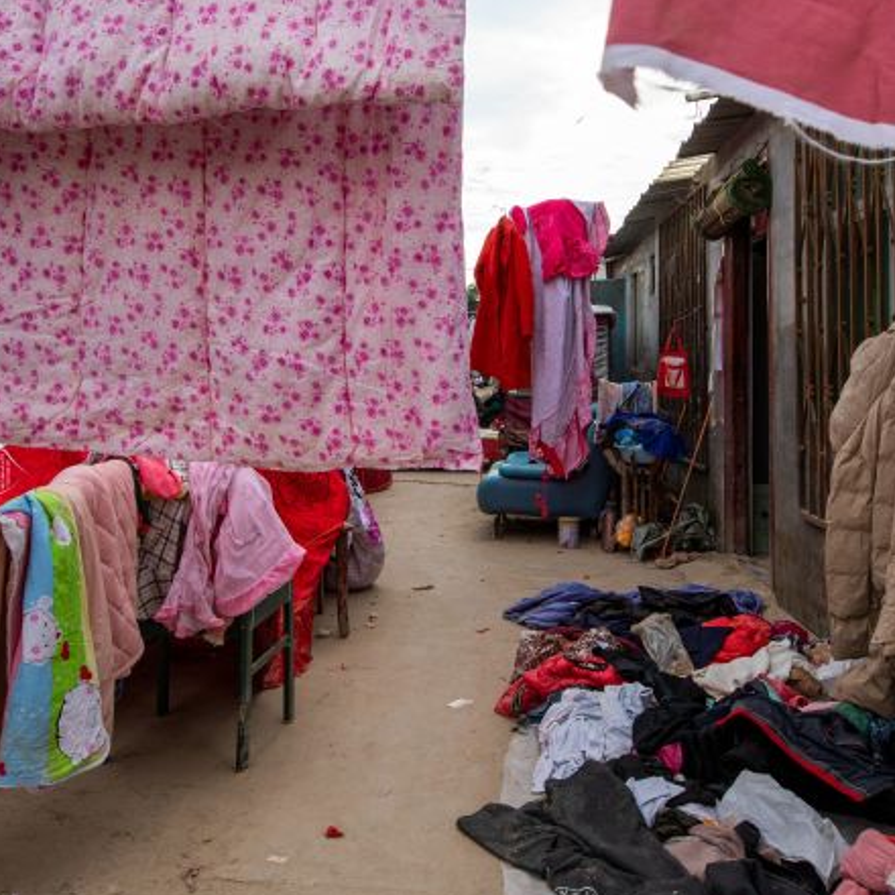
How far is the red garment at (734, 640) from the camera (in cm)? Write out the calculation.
Edges: (704, 627), (766, 619)
Actual size ≈ 34.4 cm
Size in the image = √((766 - 704)² + (627 - 619)²) = 63 px
Focal length ≈ 920 px
Depth = focal length · actual size / size in the image = 920 · 34.4 / 63 = 502.3 cm
